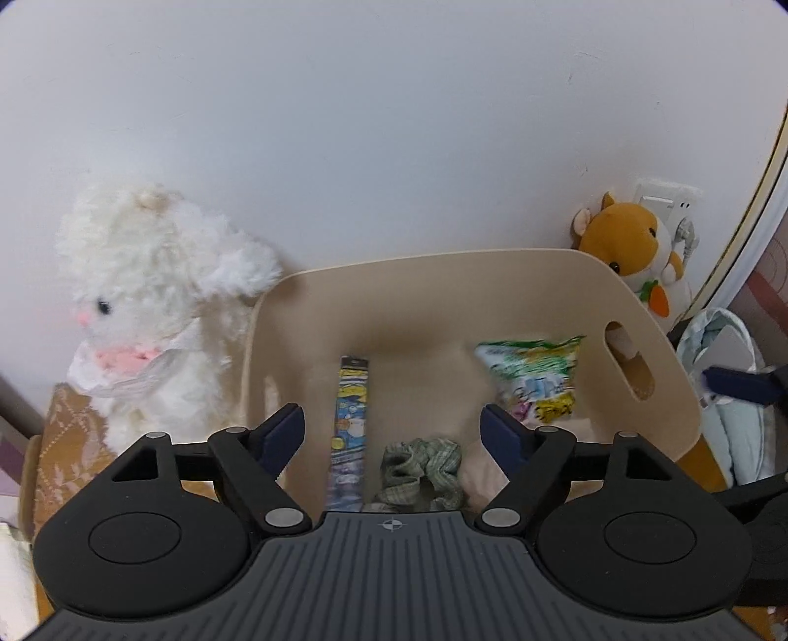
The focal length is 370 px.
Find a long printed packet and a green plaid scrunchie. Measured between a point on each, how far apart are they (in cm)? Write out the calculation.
Long printed packet: at (351, 428), depth ≈ 28.0 cm
Green plaid scrunchie: at (422, 468), depth ≈ 25.8 cm
Difference across the image ≈ 5.9 cm
Depth difference = 28.0 − 25.8 = 2.2 cm
Distance = √(difference across the image² + depth difference²) = √(5.9² + 2.2²) = 6.3 cm
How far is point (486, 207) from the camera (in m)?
0.303
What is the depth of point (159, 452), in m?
0.078
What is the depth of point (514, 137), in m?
0.255
